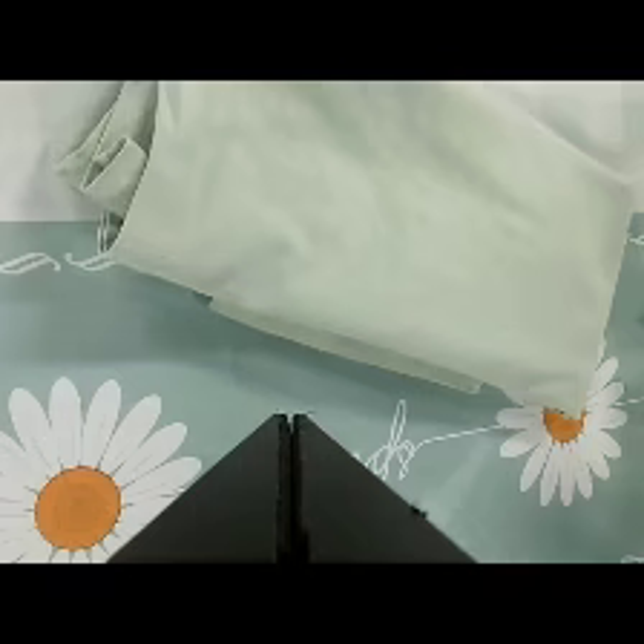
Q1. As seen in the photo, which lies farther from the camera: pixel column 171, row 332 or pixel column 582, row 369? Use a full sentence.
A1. Out of pixel column 171, row 332 and pixel column 582, row 369, the one further from the camera is pixel column 582, row 369.

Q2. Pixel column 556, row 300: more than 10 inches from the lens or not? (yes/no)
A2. yes

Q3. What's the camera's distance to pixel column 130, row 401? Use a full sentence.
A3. Along the camera's viewing axis, pixel column 130, row 401 is 12.8 inches out.

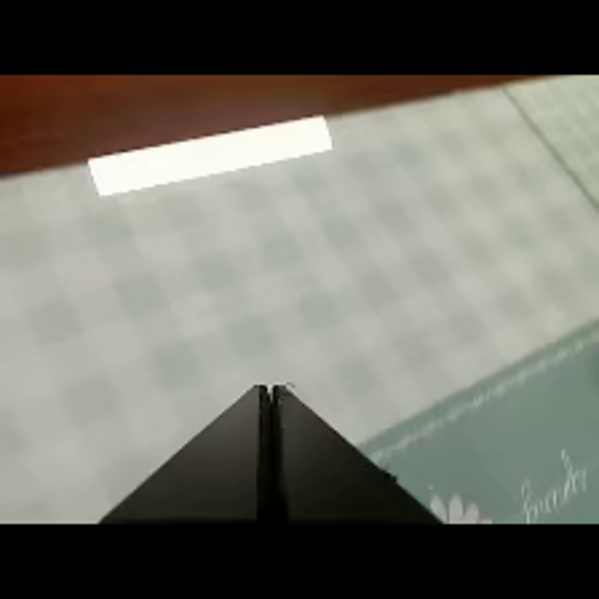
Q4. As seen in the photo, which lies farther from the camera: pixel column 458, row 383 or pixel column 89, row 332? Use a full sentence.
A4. Out of pixel column 458, row 383 and pixel column 89, row 332, the one further from the camera is pixel column 458, row 383.

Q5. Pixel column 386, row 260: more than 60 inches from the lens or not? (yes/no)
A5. no

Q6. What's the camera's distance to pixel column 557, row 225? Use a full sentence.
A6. Along the camera's viewing axis, pixel column 557, row 225 is 30.5 inches out.

